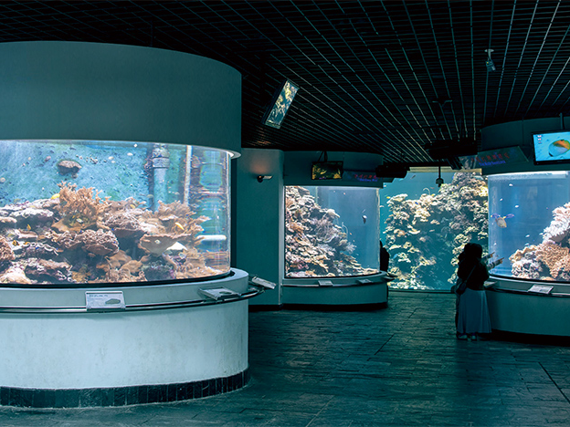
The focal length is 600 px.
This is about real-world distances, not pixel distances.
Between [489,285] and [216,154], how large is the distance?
218 inches

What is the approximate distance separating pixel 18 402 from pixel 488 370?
5.10 meters

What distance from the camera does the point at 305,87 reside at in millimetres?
8131

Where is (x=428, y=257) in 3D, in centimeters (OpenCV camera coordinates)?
(964, 297, 4019)

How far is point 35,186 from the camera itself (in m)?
5.29

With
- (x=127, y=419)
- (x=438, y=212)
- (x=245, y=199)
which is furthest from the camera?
(x=438, y=212)

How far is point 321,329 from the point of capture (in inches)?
407

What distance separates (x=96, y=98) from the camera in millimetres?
5432

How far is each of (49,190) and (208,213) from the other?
4.79ft

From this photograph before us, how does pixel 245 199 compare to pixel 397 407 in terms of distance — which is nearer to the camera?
pixel 397 407

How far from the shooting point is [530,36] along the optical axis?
591cm

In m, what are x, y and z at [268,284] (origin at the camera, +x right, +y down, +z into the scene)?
(-0.19, 0.78, 6.59)

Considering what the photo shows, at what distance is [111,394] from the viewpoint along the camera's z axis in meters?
5.34

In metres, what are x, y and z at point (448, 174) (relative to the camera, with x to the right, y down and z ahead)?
(11.21, -2.66, 41.03)

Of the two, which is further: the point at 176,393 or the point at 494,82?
the point at 494,82

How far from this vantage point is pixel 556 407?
5528mm

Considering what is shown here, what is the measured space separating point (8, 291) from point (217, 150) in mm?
2349

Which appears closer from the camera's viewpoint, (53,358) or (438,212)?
(53,358)

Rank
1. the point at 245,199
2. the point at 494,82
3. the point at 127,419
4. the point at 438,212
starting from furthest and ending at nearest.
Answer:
the point at 438,212
the point at 245,199
the point at 494,82
the point at 127,419

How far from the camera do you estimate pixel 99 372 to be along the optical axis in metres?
5.35

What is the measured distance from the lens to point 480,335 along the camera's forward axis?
9840 mm

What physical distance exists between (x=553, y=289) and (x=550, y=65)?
11.9 feet

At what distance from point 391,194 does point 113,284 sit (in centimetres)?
4918
